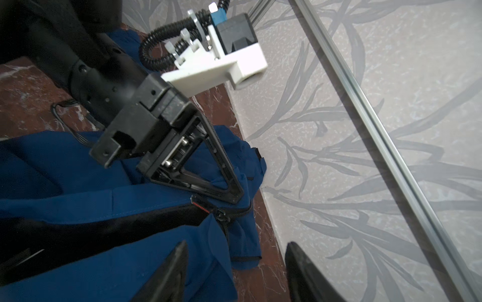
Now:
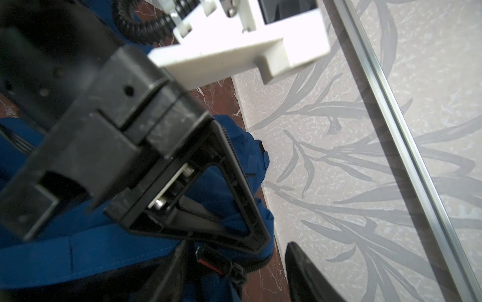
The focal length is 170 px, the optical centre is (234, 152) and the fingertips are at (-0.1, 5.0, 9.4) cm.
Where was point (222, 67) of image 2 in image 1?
[205, 81]
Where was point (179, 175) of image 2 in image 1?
[179, 144]
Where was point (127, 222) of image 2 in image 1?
[149, 174]
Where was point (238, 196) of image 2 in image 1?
[218, 160]
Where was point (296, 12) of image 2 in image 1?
[244, 46]
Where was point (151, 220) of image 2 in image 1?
[163, 176]
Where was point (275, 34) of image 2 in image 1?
[232, 59]
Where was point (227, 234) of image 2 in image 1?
[212, 188]
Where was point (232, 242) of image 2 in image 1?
[216, 194]
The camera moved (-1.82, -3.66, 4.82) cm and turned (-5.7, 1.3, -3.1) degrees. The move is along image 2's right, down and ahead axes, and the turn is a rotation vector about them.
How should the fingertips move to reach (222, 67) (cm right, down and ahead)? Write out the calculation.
Match in image 1: (205, 81)
Lens distortion: small
Without the rotation = (205, 81) rotated by (5.7, -1.3, 3.1) degrees = (204, 58)
Shift in x = 204 - 222 = -18 px
Pixels from centre = 204 - 234 = -30 px
Depth = (focal length * move right - pixels from centre * move ahead) / shift = (170 * (-1.82) - (-30) * 4.82) / (-18) = (-309.4 - (-144.6)) / (-18) = -164.8 / (-18) = 9.2 cm
Right of the camera ≈ -0.6 cm
Down from the camera ≈ -4.3 cm
Offset = (right, down, depth) - fingertips = (-0.6, -4.3, 9.2) - (-0.1, 5.0, 9.4) = (-0.5, -9.3, -0.2) cm
Between the fingers? no
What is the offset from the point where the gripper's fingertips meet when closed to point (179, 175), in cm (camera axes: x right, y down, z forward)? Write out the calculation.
Match in image 1: (179, 144)
Lens distortion: small
Without the rotation = (179, 144) rotated by (5.7, -1.3, 3.1) degrees = (175, 124)
Shift in y = 124 - 175 = -51 px
Pixels from centre = 124 - 152 = -28 px
Depth = (focal length * move down - pixels from centre * move ahead) / shift = (170 * (-3.66) - (-28) * 4.82) / (-51) = (-622.2 - (-134.96)) / (-51) = -487.24 / (-51) = 9.6 cm
Right of the camera = (x - centre x) * depth / focal length = (179 - 234) * 9.6 / 170 = -3.1 cm
Down from the camera = (y - centre y) * depth / focal length = (175 - 152) * 9.6 / 170 = 1.3 cm
Offset = (right, down, depth) - fingertips = (-3.1, 1.3, 9.6) - (-0.1, 5.0, 9.4) = (-3.0, -3.7, 0.2) cm
Between the fingers? no
